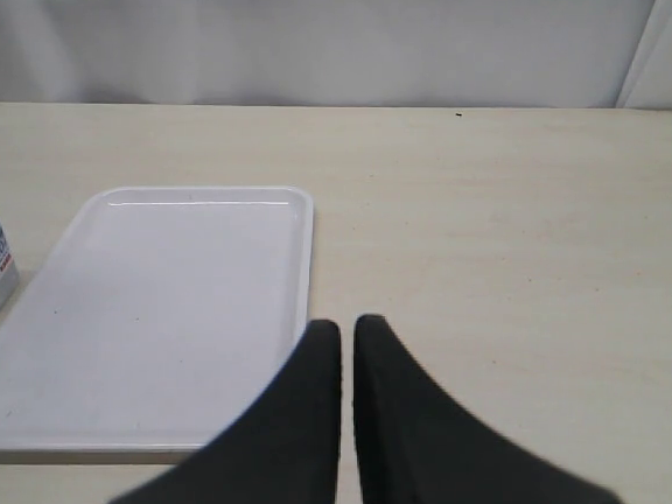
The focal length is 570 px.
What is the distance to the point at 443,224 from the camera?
1.585 ft

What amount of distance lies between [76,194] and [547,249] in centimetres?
41.8

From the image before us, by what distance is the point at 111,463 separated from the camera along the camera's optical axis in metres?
0.316

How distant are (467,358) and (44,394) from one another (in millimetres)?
257

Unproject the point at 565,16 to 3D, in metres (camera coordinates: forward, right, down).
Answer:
(0.625, 0.249, -0.256)

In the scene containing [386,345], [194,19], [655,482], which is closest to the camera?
[386,345]

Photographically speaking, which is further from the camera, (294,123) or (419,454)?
(294,123)

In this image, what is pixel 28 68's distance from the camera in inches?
27.56

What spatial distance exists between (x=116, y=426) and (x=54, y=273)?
15.7 centimetres

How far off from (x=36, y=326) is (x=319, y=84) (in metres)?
0.428

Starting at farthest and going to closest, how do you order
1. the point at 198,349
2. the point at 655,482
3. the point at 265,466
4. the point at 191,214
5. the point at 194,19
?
1. the point at 194,19
2. the point at 191,214
3. the point at 198,349
4. the point at 655,482
5. the point at 265,466

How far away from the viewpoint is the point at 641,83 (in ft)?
2.129

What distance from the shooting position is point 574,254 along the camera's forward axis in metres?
0.450

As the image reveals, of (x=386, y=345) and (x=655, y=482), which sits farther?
(x=655, y=482)

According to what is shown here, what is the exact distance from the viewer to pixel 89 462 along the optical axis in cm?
31.6

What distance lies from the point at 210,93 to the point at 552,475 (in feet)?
2.307

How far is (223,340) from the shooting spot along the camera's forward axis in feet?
1.250

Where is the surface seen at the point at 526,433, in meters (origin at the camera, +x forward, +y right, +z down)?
(0.326, 0.105, 0.099)

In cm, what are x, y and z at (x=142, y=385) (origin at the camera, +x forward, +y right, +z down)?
(35.2, -11.7, 8.1)

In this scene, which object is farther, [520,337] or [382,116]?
[382,116]

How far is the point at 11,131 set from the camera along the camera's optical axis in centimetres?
64.7

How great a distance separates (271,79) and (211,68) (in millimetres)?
73

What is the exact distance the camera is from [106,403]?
342 millimetres
